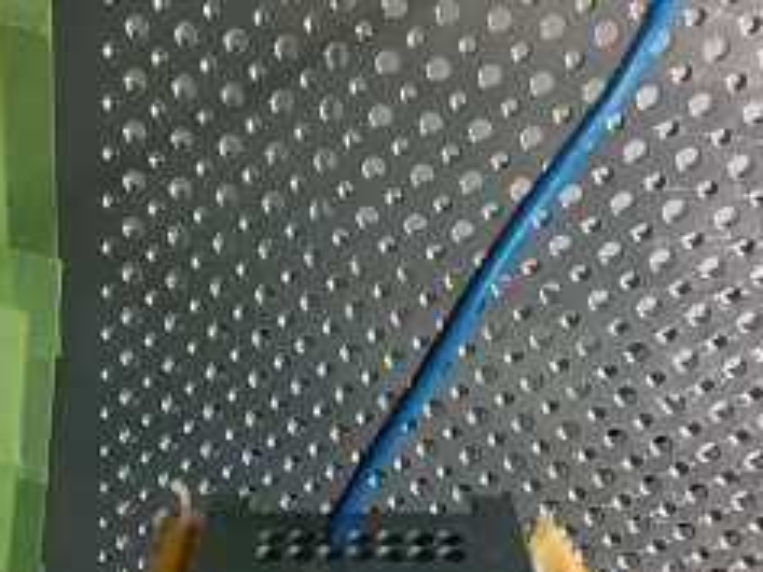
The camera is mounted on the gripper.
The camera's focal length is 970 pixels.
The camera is 0.40 m above the tabletop.
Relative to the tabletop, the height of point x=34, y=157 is 0.00 m.
